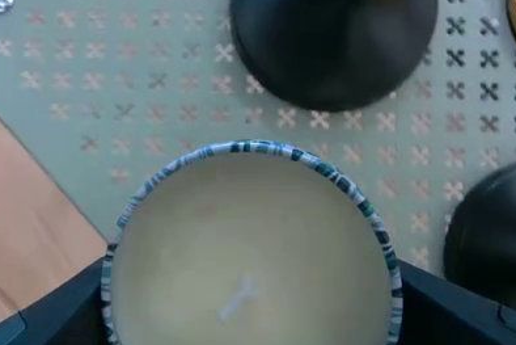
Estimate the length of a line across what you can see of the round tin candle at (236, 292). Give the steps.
True size ≈ 5.8 cm
Edges: (101, 292), (401, 292)
Apparent size = 401 - 101 = 300 px
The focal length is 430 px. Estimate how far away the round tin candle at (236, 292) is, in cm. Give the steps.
Distance from the camera = focal length * true size / apparent size = 430 * 5.8 / 300 = 8.3 cm
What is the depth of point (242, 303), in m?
0.089
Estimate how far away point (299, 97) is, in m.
0.141
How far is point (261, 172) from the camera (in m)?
0.084
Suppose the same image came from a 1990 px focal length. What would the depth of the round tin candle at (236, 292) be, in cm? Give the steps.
Distance from the camera = focal length * true size / apparent size = 1990 * 5.8 / 300 = 38.5 cm
